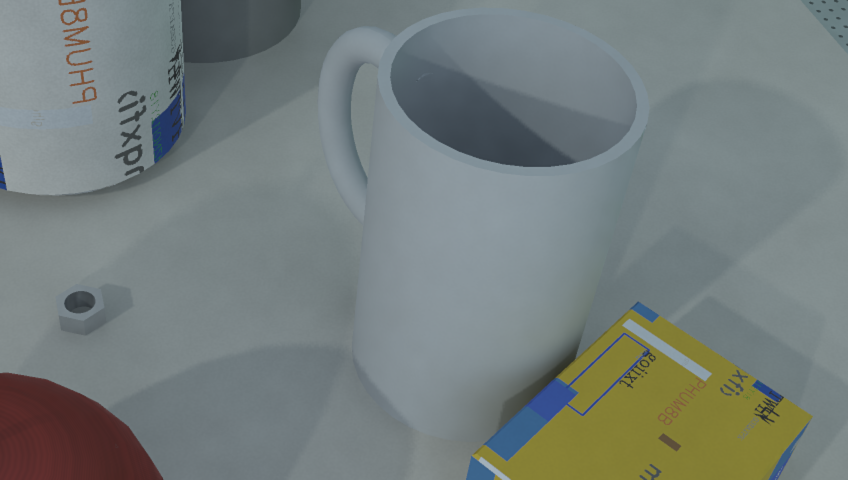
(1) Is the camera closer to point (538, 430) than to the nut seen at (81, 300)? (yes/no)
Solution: yes
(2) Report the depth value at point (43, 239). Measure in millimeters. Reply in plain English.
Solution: The camera sees point (43, 239) at a depth of 363 millimeters.
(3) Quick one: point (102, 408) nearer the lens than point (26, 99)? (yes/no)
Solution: yes
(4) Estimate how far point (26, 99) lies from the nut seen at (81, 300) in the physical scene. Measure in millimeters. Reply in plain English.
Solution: The distance separating the nut seen at (81, 300) and point (26, 99) is roughly 61 millimeters.
